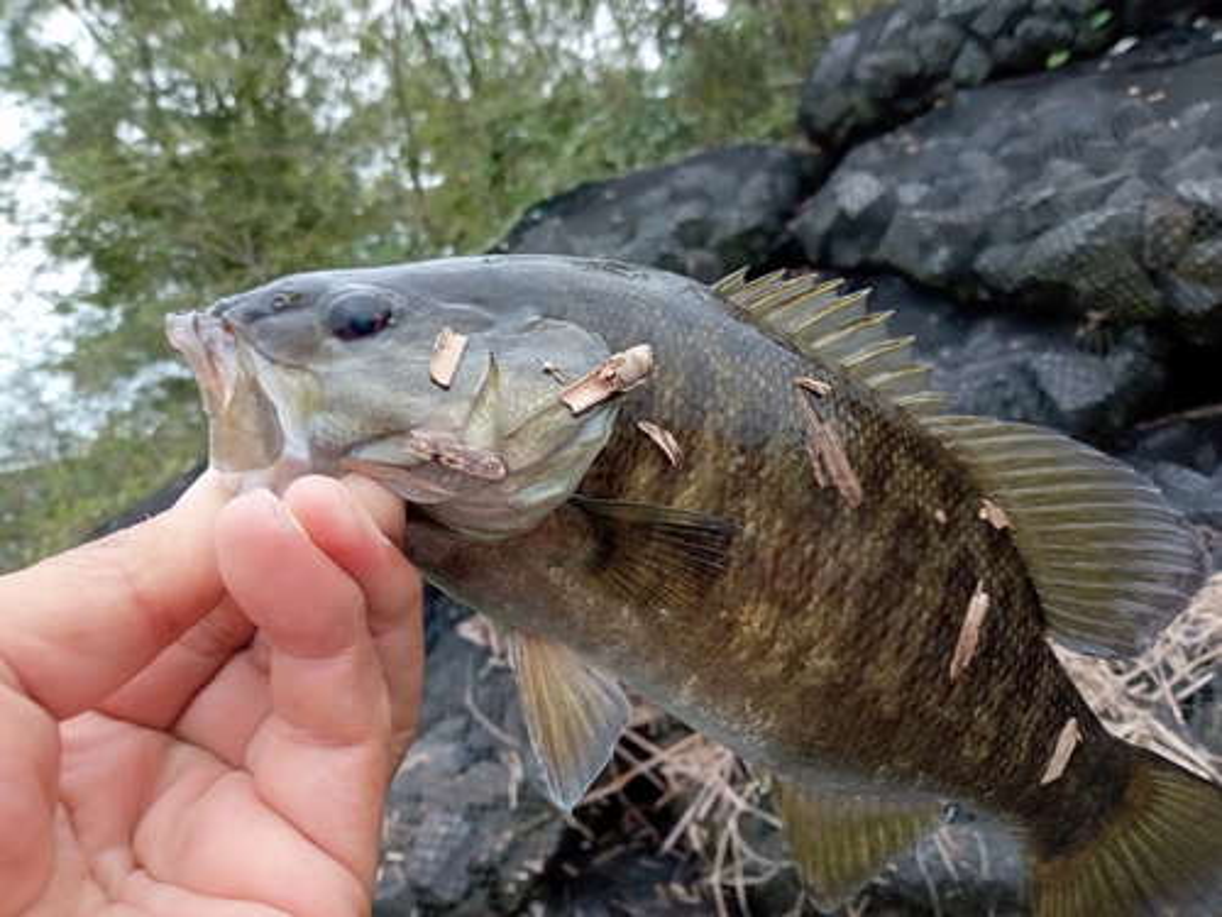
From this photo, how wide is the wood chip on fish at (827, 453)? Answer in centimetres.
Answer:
0.6 cm or so.
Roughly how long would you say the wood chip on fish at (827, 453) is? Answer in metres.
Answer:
It's 0.027 m long.
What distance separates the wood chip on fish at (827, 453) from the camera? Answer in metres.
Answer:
It's about 0.266 m away.
